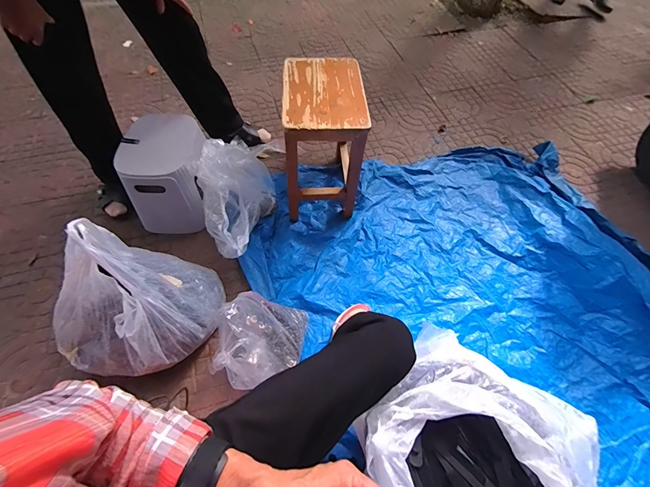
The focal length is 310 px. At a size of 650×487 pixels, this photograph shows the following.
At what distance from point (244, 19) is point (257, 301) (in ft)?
6.31

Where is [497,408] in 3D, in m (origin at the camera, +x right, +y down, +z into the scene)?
(0.265, 0.254, 0.469)

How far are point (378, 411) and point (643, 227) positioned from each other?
4.537 feet

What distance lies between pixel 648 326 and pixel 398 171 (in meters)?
0.89

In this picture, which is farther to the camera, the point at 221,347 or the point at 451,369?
the point at 221,347

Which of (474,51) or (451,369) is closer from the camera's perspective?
(451,369)

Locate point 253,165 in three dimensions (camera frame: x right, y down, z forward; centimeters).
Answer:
(-24.4, -26.6, 104.7)

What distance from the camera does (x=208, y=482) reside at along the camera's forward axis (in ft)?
0.88

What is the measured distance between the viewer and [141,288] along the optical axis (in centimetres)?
59.7

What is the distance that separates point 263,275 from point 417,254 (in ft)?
1.70

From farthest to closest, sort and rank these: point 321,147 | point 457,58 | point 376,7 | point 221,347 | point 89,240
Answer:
point 376,7
point 457,58
point 321,147
point 221,347
point 89,240

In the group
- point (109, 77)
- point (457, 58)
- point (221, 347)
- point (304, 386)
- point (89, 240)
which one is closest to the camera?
point (304, 386)

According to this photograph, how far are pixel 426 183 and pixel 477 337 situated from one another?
0.59m

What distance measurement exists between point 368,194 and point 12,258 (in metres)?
1.22

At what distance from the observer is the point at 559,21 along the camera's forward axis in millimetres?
2004

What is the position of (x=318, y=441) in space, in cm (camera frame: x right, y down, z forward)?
(-0.9, 26.0, 40.1)

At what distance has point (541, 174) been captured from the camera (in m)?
1.21

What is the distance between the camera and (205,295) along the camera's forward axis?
827 mm

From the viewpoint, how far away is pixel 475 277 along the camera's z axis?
3.305 feet

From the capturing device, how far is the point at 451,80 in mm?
1600

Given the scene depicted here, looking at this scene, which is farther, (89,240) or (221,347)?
(221,347)

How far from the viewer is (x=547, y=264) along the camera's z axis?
3.324 feet

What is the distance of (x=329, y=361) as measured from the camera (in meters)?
0.44
